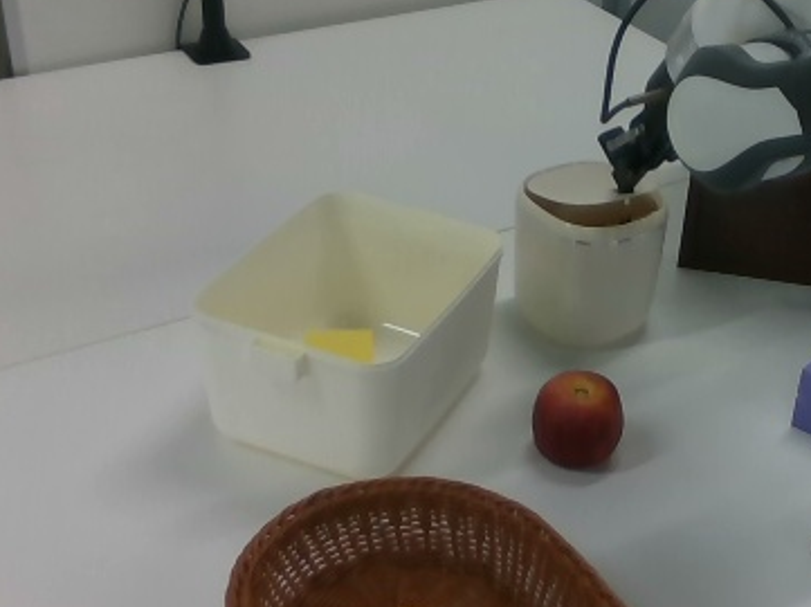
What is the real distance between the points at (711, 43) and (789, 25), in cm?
7.2
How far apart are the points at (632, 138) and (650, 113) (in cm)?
3.1
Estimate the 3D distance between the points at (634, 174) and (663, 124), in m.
0.109
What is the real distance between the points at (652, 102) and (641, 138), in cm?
3.5
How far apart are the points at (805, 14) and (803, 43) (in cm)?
2.8
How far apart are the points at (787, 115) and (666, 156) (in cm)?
32.9
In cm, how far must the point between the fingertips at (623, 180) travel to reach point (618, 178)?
2.2
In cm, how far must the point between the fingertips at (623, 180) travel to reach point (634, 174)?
3.2
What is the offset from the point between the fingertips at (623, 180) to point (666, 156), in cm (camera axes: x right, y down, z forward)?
3.6, -1.5, -5.8
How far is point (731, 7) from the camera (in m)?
0.994
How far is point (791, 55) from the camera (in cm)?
93.6
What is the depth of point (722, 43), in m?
1.022
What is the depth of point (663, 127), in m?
1.122
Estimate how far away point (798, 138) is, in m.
0.872
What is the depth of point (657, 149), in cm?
116.4
